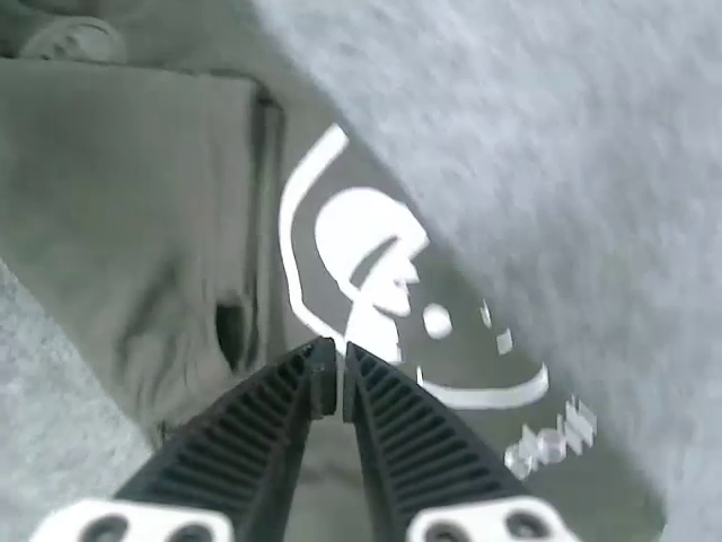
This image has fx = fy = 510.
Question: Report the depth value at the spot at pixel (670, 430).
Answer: 237 mm.

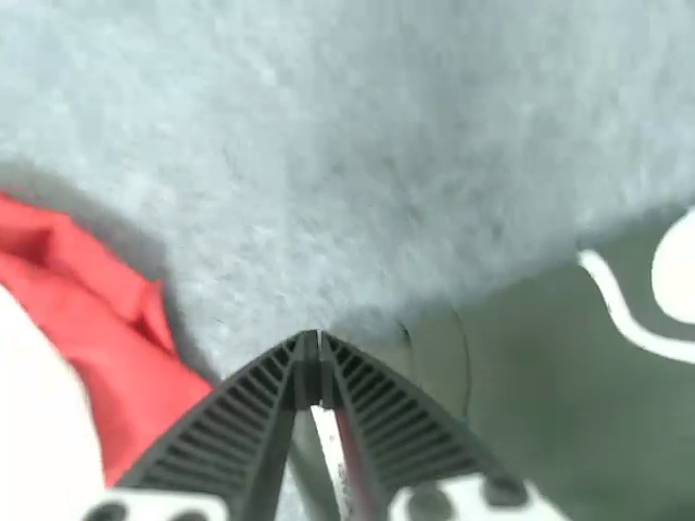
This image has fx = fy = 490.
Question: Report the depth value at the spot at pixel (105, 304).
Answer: 189 mm.

